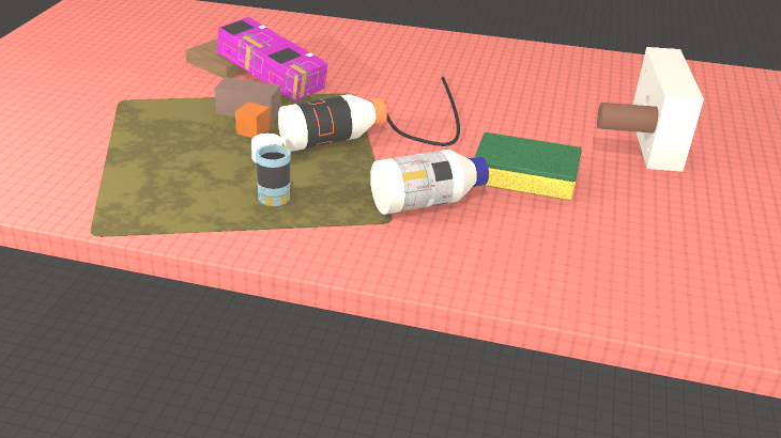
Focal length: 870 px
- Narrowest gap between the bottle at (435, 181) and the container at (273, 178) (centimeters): 8.2
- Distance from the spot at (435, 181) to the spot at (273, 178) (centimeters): 16.1
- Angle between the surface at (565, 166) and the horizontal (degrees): 0
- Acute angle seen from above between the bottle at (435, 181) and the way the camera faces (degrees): 66
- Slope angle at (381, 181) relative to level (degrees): 90
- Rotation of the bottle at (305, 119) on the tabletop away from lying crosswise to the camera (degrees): 28
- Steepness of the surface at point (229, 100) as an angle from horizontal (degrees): 90
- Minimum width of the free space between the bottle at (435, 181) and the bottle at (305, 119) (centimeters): 10.4
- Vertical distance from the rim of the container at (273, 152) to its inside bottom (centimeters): 4.8
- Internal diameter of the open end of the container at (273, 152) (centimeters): 2.9
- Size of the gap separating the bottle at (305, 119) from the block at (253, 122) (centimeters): 2.2
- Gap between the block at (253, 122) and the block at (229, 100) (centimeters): 1.1
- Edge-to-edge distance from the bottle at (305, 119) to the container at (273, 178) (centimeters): 6.7
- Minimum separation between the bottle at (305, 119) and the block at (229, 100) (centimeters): 4.2
